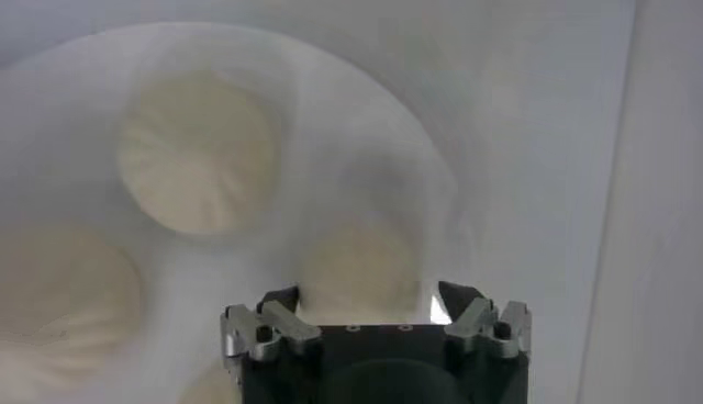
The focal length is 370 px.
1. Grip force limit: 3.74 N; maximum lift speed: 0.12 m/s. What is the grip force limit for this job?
The grip force limit is 3.74 N.
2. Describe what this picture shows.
A black and silver gripper is over a round white plate holding several pale, round, pleated items that look like buns, on a whitish surface.
3. What's the distance from my viewpoint to the plate at (439, 165)? Write numbers in words.
twenty-five centimetres
4. Which is nearer to us in this shot, the spot at pixel (166, 301) or the spot at pixel (653, 298)?
the spot at pixel (166, 301)
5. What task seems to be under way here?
Picking up a bun-like item
